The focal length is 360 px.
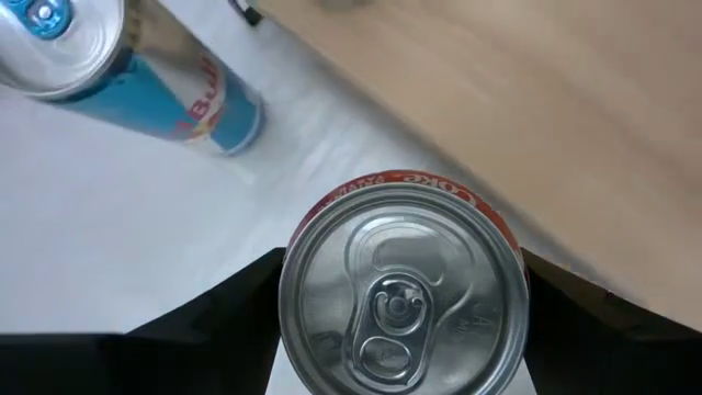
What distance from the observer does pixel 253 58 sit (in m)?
0.238

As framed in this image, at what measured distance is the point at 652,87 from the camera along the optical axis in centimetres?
18.0

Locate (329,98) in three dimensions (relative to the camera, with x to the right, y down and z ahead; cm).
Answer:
(-1.6, -6.8, 23.5)

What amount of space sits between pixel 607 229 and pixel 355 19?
0.558 feet

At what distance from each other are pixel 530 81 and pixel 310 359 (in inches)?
6.86

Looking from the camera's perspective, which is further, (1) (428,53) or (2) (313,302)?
(1) (428,53)

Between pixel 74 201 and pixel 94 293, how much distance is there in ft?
0.216

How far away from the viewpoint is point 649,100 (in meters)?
0.180

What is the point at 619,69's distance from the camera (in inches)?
7.12

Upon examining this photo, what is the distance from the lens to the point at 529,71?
0.601ft

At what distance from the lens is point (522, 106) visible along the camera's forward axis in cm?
18.3

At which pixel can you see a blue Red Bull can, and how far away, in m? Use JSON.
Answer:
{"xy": [165, 82], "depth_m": 0.130}

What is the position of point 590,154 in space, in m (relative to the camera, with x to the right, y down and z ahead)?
(0.122, -0.024, 0.181)

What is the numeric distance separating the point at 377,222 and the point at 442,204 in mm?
15

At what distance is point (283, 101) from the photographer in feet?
0.775

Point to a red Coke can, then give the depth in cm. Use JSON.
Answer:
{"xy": [400, 291], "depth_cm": 7.8}

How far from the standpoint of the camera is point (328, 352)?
80mm

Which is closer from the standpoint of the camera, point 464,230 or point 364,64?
point 464,230

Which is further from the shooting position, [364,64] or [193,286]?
[193,286]
